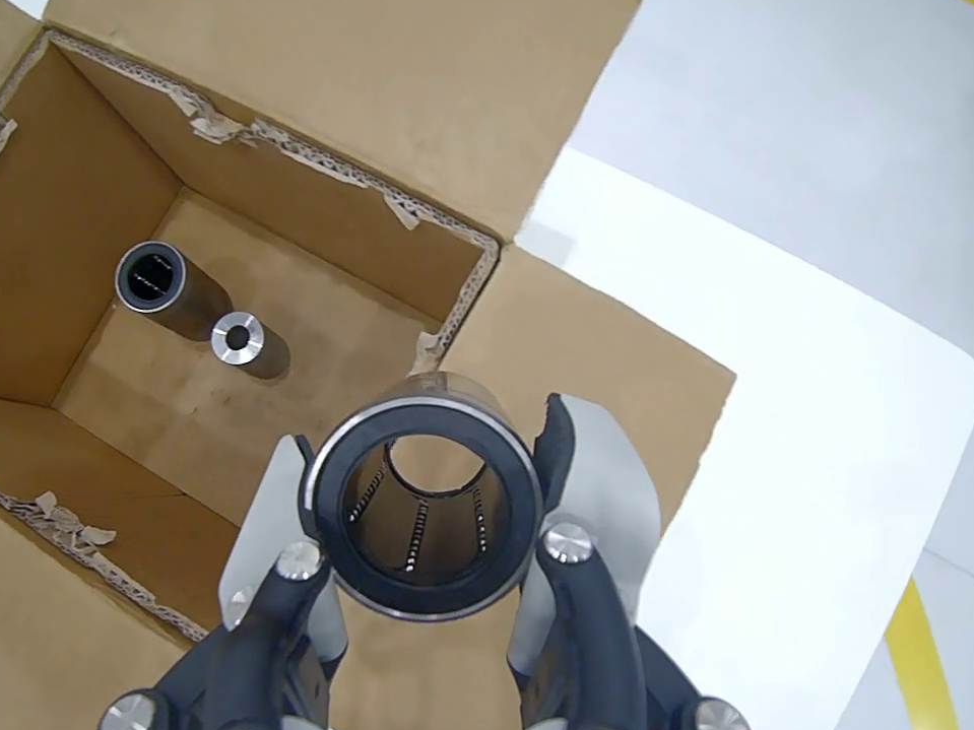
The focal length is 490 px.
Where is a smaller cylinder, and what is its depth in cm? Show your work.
Position in the image: (242, 340)
Edge pixels: (214, 326), (289, 364)
Apparent size = sqrt((289 - 214)^2 + (364 - 326)^2) = 84 px
Real size: about 5.7 cm
Depth = focal length * real size / apparent size = 490 * 5.7 / 84 = 33.2 cm
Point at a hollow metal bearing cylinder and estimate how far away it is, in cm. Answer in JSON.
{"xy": [395, 545], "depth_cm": 11.2}
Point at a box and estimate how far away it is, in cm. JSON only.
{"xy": [341, 117], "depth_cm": 22.5}
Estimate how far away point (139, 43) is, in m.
0.240
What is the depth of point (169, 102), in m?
0.256
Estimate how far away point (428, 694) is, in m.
0.205
